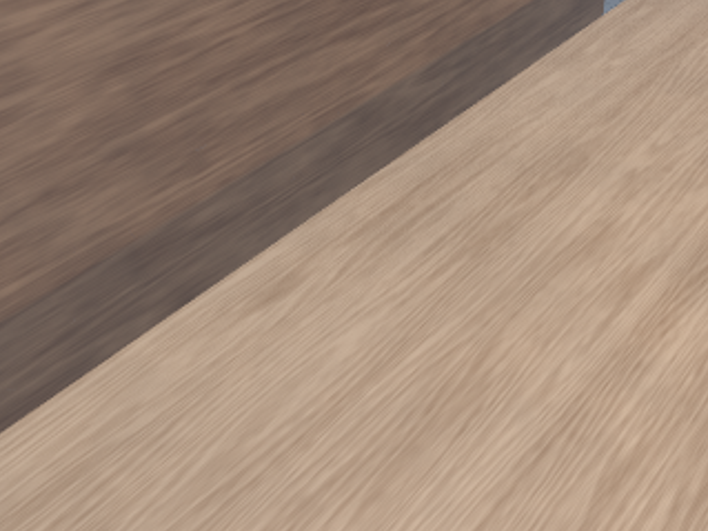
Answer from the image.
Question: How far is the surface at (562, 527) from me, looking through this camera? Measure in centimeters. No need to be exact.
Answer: Maybe 26 cm.

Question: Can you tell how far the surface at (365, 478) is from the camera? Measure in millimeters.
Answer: 289 mm or so.

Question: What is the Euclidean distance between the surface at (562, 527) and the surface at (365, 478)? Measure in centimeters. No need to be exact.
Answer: Close to 8 cm.

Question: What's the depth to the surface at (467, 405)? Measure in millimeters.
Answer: Close to 309 mm.

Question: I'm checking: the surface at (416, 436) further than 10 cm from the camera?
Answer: Yes

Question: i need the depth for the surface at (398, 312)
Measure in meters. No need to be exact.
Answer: 0.36 m or so.

